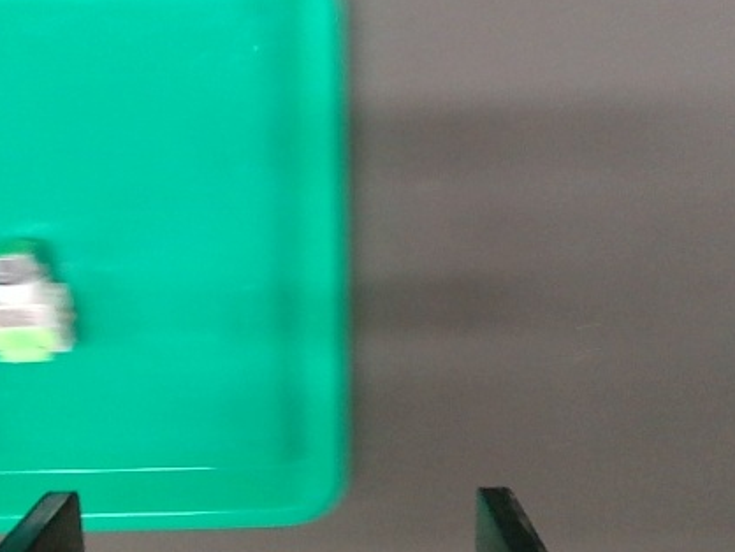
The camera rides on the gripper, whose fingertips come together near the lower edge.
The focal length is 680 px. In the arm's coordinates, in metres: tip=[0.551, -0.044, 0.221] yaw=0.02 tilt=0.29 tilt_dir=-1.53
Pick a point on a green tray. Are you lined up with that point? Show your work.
Green tray: pixel (305, 201)
Where the gripper would land: (301, 255)
Gap right in the image ≈ 0.003 m
Gap up in the image ≈ 0.029 m
Image right, in the arm's axes = (cos(yaw), sin(yaw)) = (cos(0.02), sin(0.02)) = (1.000, 0.020)
Image up, in the arm's axes = (-sin(yaw), cos(yaw)) = (-0.020, 1.000)
Move = gap right × image right + gap up × image up = 0.003 × (1.000, 0.020) + 0.029 × (-0.020, 1.000) = (0.002, 0.029) m
Target = tip + move = (0.551, -0.044) + (0.002, 0.029) = (0.553, -0.015) m
Distance to move = √(0.002² + 0.029²) = 0.029 m
Lined up (within 0.02 m)? 0.029 ≥ 0.02, so no
